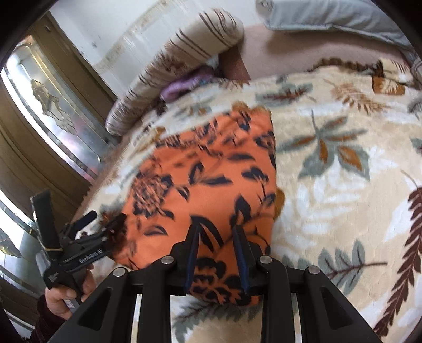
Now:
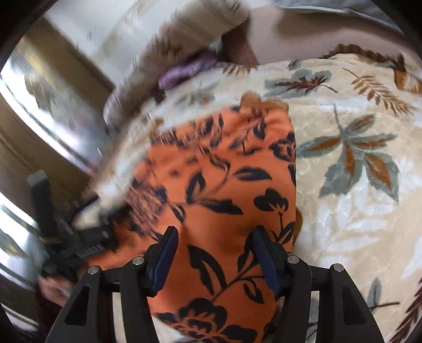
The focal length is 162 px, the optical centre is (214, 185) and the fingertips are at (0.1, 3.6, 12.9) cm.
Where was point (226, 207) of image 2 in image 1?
[220, 182]
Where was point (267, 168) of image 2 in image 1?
[252, 154]
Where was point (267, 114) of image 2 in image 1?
[252, 115]
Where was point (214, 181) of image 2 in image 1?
[210, 166]
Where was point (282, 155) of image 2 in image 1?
[264, 145]
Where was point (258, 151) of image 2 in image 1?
[244, 144]
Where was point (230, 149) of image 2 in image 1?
[224, 145]
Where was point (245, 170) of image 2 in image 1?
[235, 156]
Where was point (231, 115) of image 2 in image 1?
[224, 118]
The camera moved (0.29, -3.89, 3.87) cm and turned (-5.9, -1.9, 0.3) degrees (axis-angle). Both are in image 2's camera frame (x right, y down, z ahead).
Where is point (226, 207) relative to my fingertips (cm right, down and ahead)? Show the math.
Same point in image 1: (220, 182)
Lens distortion: small
With the camera's turn undone = (220, 182) rotated by (5.9, 1.9, -0.3) degrees = (225, 165)
Disparity in y = 165 - 207 = -42 px
Pixels from centre = 165 - 185 = -20 px
Depth = (focal length * move down - pixels from centre * move ahead) / disparity = (162 * (-3.89) - (-20) * 3.87) / (-42) = (-630.18 - (-77.4)) / (-42) = -552.78 / (-42) = 13.2 cm
Right of the camera = (x - centre x) * depth / focal length = (226 - 214) * 13.2 / 162 = 1.0 cm
Down from the camera = (y - centre y) * depth / focal length = (207 - 185) * 13.2 / 162 = 1.8 cm
From the fingertips = (right, down, depth) - fingertips = (1.0, 1.8, 13.2) - (0.1, 3.6, 12.9) = (0.9, -1.8, 0.3) cm
If I closed now, would that point be between the fingertips? maybe
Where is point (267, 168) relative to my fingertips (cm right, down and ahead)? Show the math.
Same point in image 1: (252, 154)
Lens distortion: small
With the camera's turn undone = (252, 154) rotated by (5.9, 1.9, -0.3) degrees = (259, 136)
Disparity in y = 136 - 168 = -32 px
Pixels from centre = 136 - 185 = -49 px
Depth = (focal length * move down - pixels from centre * move ahead) / disparity = (162 * (-3.89) - (-49) * 3.87) / (-32) = (-630.18 - (-189.63)) / (-32) = -440.55 / (-32) = 13.8 cm
Right of the camera: about 4.7 cm
Down from the camera: about -1.5 cm
From the fingertips = (right, down, depth) - fingertips = (4.7, -1.5, 13.8) - (0.1, 3.6, 12.9) = (4.6, -5.1, 0.9) cm
If I closed now, would that point be between the fingertips? no
